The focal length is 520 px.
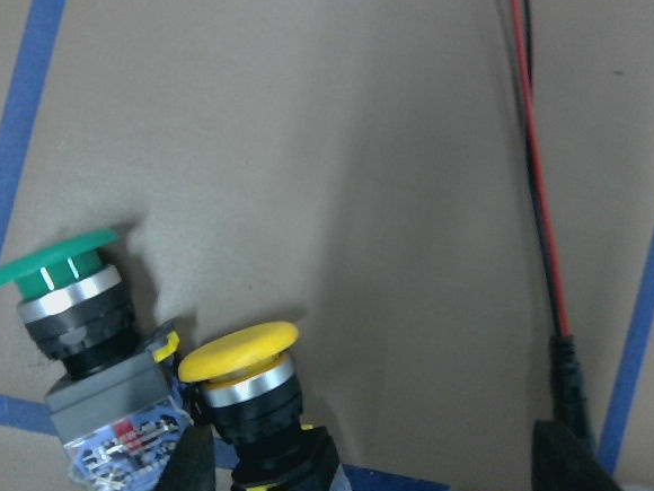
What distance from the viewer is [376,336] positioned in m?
0.192

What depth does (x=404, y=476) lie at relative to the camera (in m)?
0.195

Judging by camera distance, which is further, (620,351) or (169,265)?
(620,351)

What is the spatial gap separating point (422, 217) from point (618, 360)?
0.326 feet

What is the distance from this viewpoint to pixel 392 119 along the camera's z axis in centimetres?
19.0

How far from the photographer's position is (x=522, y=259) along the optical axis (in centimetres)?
20.0

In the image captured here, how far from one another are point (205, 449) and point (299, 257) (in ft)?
0.237

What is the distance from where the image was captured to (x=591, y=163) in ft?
0.665

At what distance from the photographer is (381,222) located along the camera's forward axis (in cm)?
19.1

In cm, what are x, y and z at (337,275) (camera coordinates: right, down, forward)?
(0.4, 1.1, 18.9)

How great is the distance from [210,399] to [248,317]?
36 mm

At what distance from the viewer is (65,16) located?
172mm

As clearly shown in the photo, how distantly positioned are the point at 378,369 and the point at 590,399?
3.44 inches

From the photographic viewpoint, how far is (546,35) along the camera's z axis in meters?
0.198

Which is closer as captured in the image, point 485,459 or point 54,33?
point 54,33

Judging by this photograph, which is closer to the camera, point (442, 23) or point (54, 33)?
point (54, 33)

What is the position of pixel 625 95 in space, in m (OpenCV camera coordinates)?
(0.117, -0.059, 0.204)

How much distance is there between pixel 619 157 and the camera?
8.06 inches

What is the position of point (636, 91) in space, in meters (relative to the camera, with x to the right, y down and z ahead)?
(0.122, -0.060, 0.205)

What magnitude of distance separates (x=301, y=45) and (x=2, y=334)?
0.140 meters

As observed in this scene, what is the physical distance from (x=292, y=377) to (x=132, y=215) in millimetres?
77
